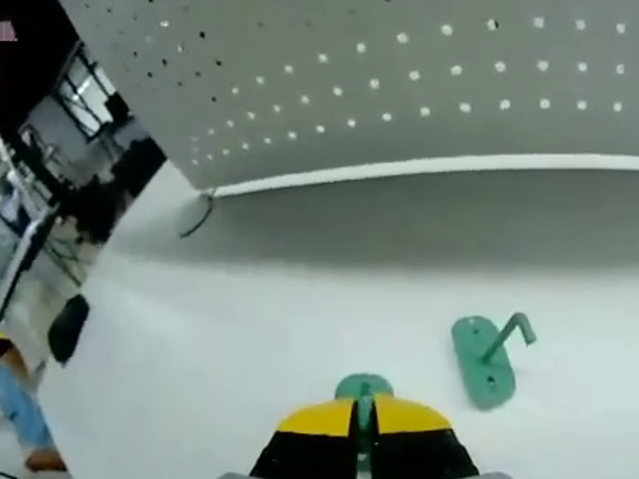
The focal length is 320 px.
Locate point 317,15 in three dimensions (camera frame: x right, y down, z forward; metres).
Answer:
(-0.006, -0.130, 0.155)

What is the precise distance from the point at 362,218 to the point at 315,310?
0.241 feet

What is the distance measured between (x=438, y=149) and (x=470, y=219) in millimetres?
57

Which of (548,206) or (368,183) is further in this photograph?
(368,183)

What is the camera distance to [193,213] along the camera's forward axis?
1.138ft

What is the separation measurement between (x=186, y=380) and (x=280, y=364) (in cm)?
8.2

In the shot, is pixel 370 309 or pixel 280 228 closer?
pixel 370 309

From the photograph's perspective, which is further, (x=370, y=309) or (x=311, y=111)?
(x=311, y=111)

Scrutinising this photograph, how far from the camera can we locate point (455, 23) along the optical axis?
132 mm

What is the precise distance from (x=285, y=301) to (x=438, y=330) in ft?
0.328

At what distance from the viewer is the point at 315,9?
152 millimetres

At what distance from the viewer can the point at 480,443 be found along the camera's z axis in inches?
4.15

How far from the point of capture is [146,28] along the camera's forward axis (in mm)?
187

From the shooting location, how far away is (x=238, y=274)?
9.66 inches

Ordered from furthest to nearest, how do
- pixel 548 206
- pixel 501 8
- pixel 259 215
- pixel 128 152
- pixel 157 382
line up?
pixel 128 152 → pixel 259 215 → pixel 157 382 → pixel 548 206 → pixel 501 8

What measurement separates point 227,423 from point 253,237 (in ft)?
0.486

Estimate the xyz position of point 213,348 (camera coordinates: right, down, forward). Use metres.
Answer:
(-0.076, 0.075, 0.209)

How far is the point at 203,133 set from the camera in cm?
27.1

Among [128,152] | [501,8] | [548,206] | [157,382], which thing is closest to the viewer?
[501,8]

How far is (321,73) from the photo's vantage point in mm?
188

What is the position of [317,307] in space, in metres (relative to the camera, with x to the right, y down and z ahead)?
(-0.002, 0.041, 0.192)

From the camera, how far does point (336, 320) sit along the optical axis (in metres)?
0.180

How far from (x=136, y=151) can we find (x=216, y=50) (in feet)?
7.923
